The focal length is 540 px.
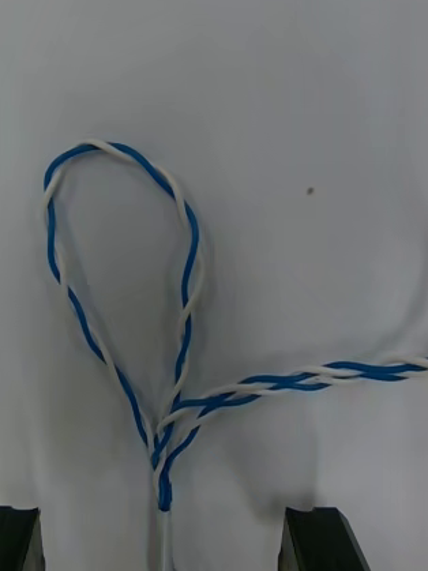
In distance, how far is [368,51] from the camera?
83 mm

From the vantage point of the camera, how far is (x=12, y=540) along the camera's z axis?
0.09 m

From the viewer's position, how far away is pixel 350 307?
9.8 centimetres

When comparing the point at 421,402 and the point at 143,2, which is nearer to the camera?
the point at 143,2

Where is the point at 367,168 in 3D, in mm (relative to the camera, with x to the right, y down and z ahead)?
(25, -19, 89)

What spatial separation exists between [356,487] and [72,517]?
0.194 feet

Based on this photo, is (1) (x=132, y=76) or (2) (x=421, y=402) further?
(2) (x=421, y=402)

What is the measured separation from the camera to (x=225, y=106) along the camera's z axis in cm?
8.5

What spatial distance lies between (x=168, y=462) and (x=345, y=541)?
1.39 inches

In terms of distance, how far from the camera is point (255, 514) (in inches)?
4.47

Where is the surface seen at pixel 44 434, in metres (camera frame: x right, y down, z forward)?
(-0.034, 0.030, 0.107)

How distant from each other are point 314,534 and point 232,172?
6.4cm

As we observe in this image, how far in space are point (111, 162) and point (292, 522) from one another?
0.231 feet

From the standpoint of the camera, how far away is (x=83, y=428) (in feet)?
0.35

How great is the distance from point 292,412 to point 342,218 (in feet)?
0.12

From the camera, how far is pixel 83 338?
9.9 centimetres

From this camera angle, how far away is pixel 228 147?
0.09 m

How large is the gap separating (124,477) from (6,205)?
0.06 metres

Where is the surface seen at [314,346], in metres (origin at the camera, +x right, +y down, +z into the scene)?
(0.018, 0.011, 0.100)

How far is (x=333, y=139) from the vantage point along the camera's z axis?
0.09m
